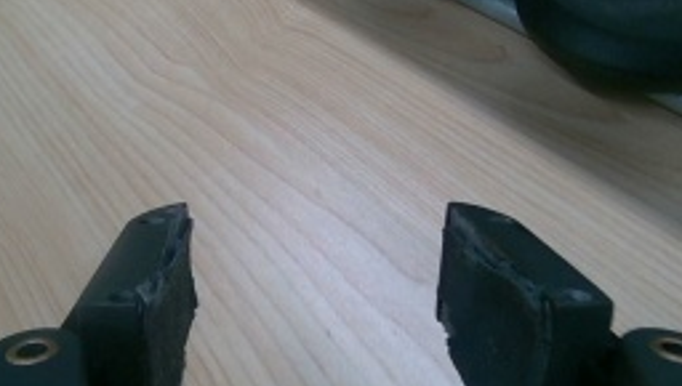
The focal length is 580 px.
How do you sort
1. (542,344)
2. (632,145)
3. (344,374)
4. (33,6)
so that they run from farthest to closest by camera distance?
(33,6) → (632,145) → (344,374) → (542,344)

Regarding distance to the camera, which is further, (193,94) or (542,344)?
(193,94)

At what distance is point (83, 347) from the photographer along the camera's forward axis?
65 mm

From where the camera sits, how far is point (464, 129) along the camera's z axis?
22.5 centimetres

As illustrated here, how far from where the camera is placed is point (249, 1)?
290 millimetres

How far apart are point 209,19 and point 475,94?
13.8cm

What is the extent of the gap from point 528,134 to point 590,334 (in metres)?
0.15

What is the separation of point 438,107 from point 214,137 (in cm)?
9.2

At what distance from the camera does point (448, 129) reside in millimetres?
226

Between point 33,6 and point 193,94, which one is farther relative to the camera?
point 33,6

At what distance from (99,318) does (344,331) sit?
127 mm

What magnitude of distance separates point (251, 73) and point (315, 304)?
11.9 centimetres

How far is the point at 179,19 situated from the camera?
291mm

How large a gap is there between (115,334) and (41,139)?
22.6 centimetres

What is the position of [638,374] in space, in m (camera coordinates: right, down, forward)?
(0.033, 0.020, 0.067)

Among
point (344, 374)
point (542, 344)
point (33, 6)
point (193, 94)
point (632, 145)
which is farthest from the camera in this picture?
point (33, 6)

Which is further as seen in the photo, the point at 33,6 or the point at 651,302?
the point at 33,6

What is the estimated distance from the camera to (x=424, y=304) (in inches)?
7.37

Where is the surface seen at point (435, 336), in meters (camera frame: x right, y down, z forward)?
(0.028, 0.044, 0.181)

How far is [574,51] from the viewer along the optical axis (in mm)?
198

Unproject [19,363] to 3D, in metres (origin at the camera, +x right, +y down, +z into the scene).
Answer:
(-0.036, 0.019, 0.060)

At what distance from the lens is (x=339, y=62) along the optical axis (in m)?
0.26

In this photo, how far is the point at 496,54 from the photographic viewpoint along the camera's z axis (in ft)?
0.80
